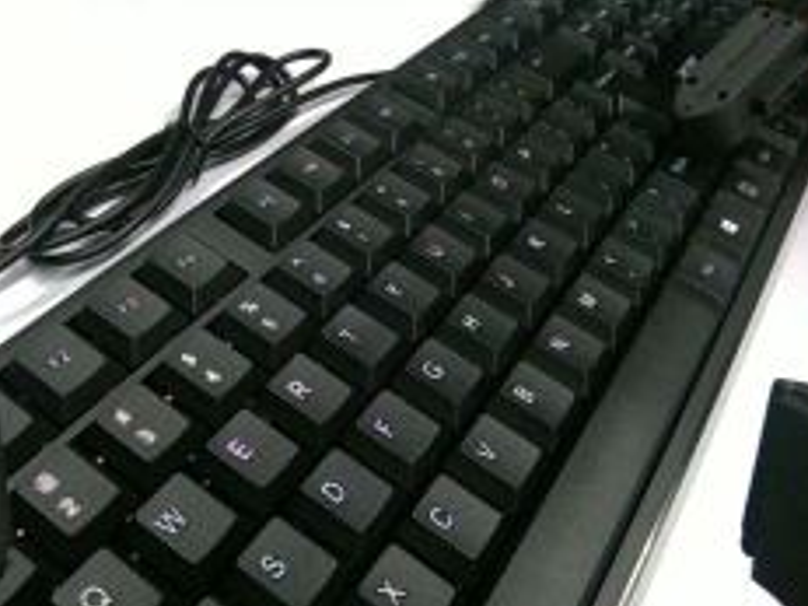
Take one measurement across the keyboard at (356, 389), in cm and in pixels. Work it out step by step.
True span ≈ 13.1 cm
Opposite edges: (96, 278), (659, 519)
Span in the image = sqrt((659 - 96)^2 + (519 - 278)^2) = 612 px
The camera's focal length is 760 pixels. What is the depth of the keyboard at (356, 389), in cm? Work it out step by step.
Distance = focal length * true span / span in the image = 760 * 13.1 / 612 = 16.3 cm
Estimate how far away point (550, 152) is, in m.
0.23
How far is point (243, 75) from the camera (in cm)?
25.4
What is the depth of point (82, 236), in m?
0.19
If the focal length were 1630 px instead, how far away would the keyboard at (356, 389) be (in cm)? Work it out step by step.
Distance = focal length * true span / span in the image = 1630 * 13.1 / 612 = 34.9 cm
